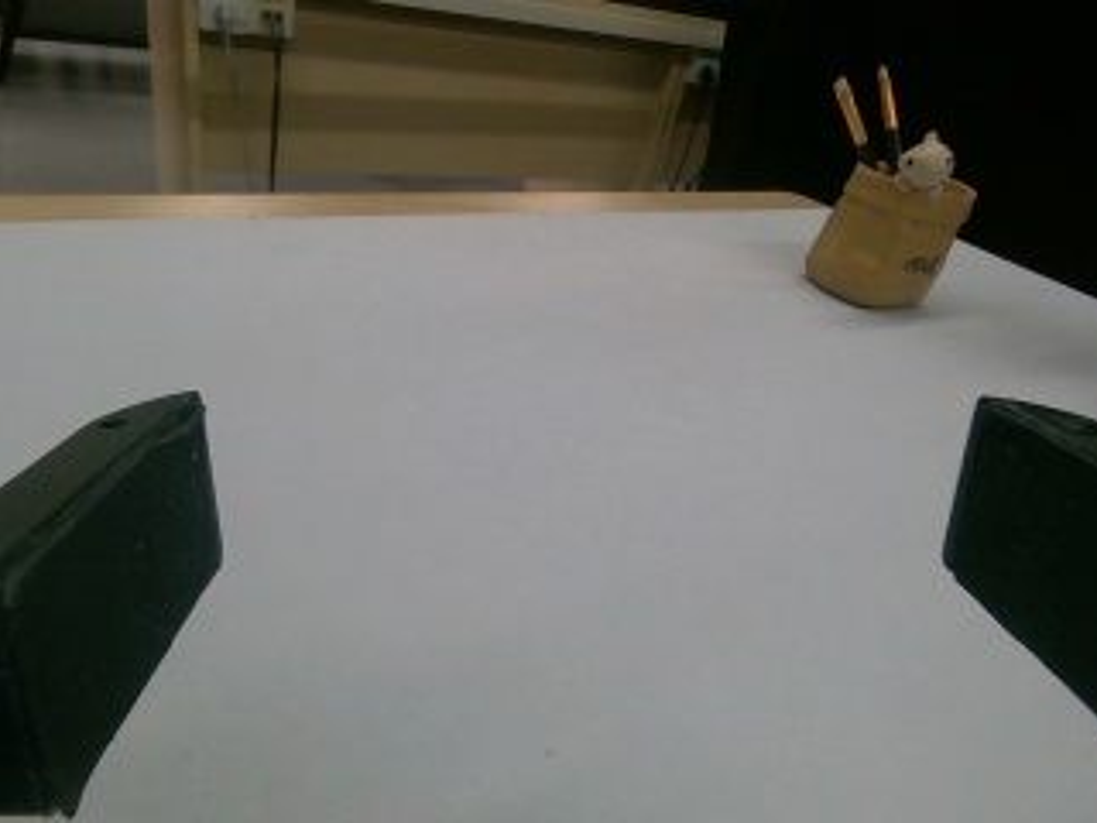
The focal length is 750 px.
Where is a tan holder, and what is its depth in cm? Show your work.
Position in the image: (886, 241)
Opposite edges: (853, 304), (910, 191)
Apparent span = sqrt((910 - 853)**2 + (304 - 191)**2) = 127 px
True span ~ 7.2 cm
Distance from the camera = focal length * true span / apparent span = 750 * 7.2 / 127 = 42.5 cm
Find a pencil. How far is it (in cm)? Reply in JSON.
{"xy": [858, 128], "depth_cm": 45.7}
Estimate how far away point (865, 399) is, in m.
0.358
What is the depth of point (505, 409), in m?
0.297
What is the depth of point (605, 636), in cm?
20.9
